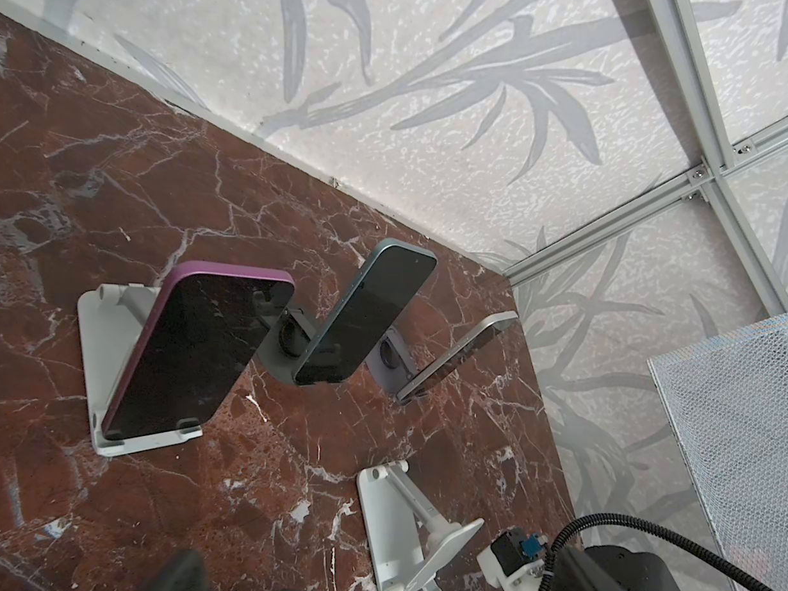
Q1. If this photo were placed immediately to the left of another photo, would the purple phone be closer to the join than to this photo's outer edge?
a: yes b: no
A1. b

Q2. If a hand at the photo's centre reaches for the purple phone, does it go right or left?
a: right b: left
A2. b

